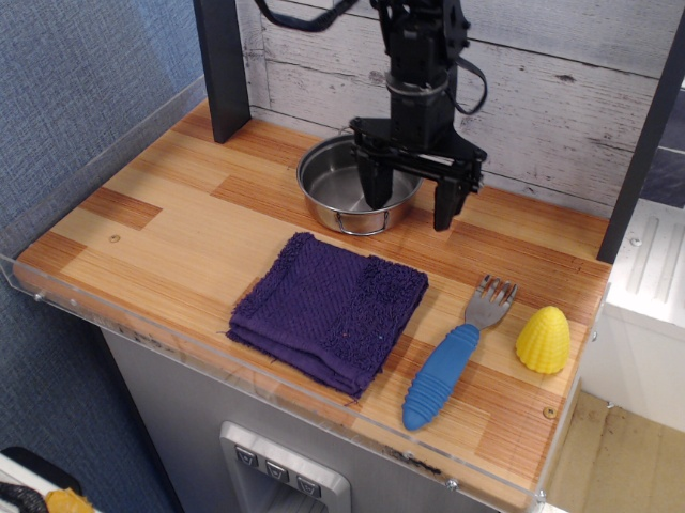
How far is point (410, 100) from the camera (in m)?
0.410
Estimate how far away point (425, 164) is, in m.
0.459
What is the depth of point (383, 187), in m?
0.499
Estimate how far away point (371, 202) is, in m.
0.495
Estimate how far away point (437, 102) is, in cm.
42.6
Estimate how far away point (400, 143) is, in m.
0.446
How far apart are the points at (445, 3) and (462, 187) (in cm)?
12.8
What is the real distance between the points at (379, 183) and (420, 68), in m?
0.108
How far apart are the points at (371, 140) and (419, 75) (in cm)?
7.7
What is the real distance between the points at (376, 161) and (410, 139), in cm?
3.9
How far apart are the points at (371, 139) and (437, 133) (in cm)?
5.1
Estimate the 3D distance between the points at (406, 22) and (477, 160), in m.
0.099
